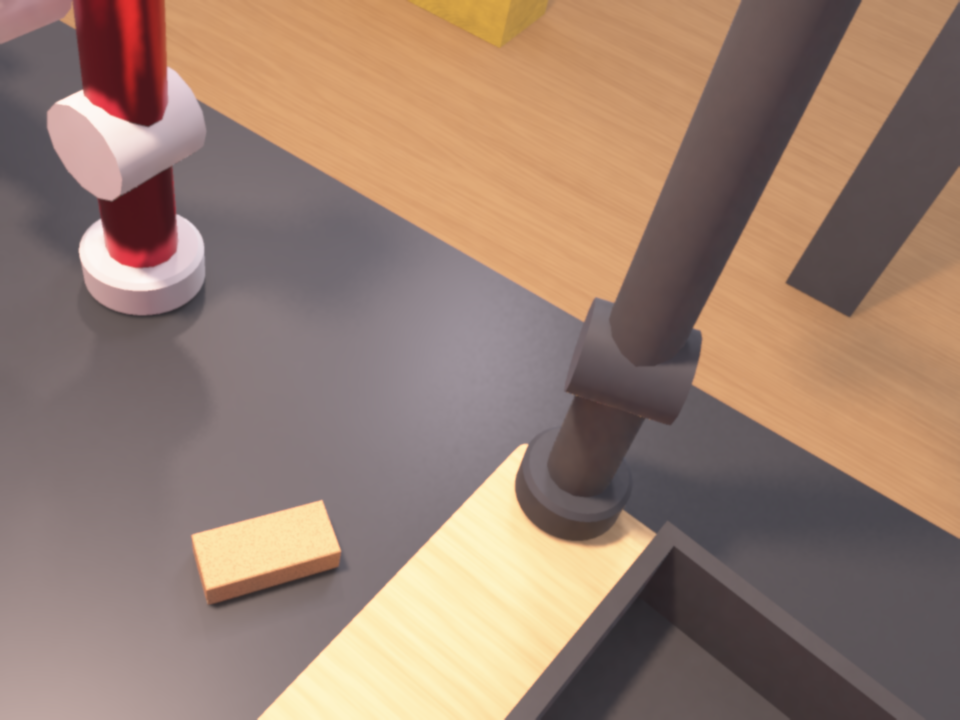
[INFO] the point at (615, 103) or the box at (265, 551) nearer camera: The box at (265, 551).
[INFO] the point at (745, 210) distance to camera: 47 cm.
[INFO] the point at (330, 139) z-depth: 230 cm.
